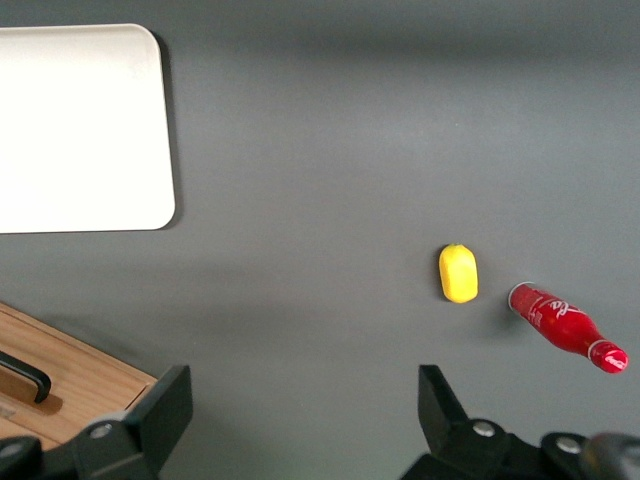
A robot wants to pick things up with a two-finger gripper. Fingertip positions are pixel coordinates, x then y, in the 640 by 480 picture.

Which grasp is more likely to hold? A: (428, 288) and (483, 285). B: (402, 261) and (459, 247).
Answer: A

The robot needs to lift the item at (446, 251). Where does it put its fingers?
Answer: [[432, 294], [479, 248]]

